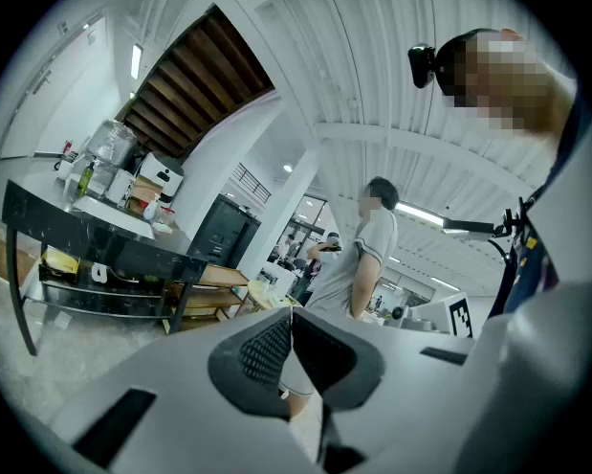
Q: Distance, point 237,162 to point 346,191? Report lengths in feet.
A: 8.3 feet
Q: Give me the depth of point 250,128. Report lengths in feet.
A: 4.5 feet
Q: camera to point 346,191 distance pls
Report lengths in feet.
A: 10.2 feet
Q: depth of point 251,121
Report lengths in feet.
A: 4.8 feet
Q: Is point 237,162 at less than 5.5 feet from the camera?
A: Yes
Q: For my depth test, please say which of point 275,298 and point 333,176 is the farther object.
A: Point 333,176
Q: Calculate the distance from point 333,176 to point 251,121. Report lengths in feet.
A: 6.1 feet
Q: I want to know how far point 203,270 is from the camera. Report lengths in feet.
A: 2.4 feet
